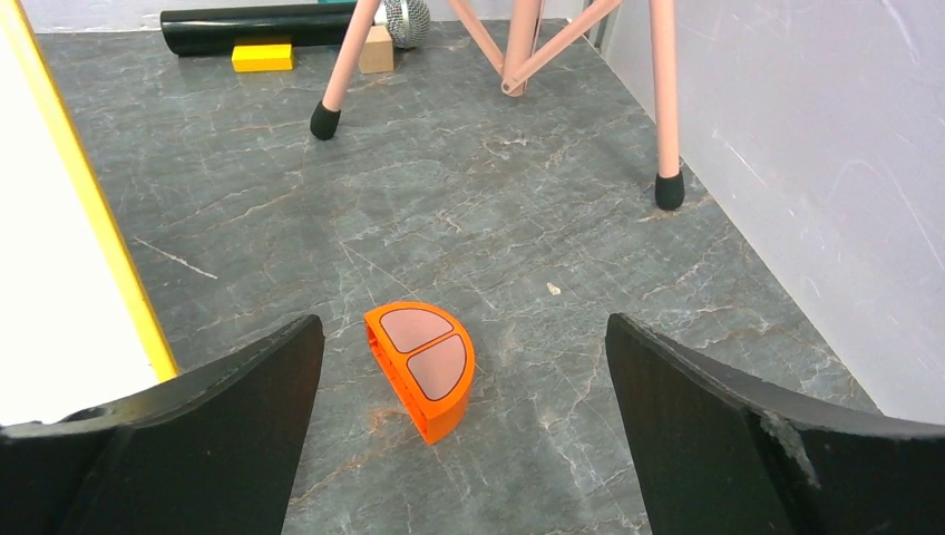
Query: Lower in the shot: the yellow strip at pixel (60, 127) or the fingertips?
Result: the fingertips
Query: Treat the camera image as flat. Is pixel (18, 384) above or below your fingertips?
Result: below
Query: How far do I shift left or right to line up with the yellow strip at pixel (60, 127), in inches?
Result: 4.8 to the left
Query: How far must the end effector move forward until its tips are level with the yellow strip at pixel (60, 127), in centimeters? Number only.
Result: 4.3
